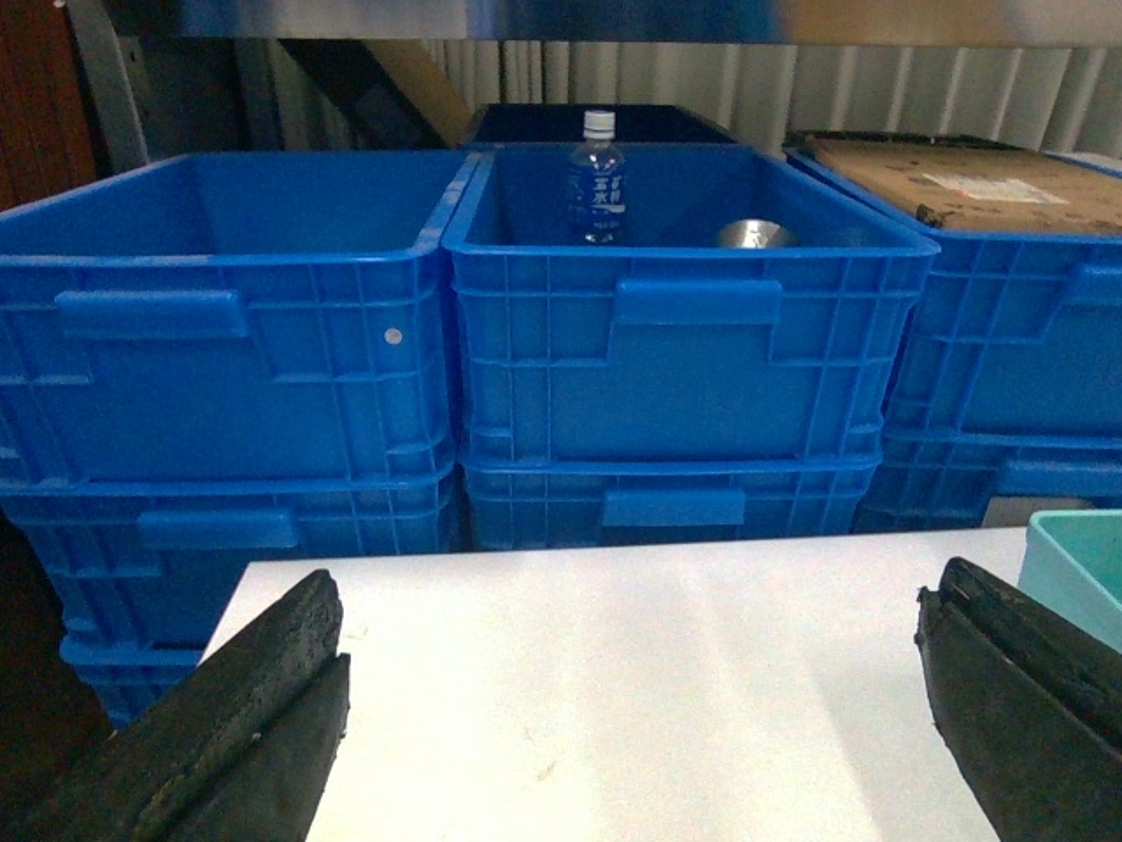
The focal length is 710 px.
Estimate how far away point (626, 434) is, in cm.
50.1
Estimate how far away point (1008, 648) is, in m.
0.086
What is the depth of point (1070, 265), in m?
0.484
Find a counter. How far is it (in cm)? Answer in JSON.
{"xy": [614, 685], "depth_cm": 40.9}
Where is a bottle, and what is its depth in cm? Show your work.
Position in the image: (596, 174)
Endpoints: (568, 178), (624, 178)
Size in pixels = 624 - 568 = 56 px
Physical size ≈ 5.7 cm
Distance = focal length * physical size / size in pixels = 710 * 5.7 / 56 = 72.3 cm
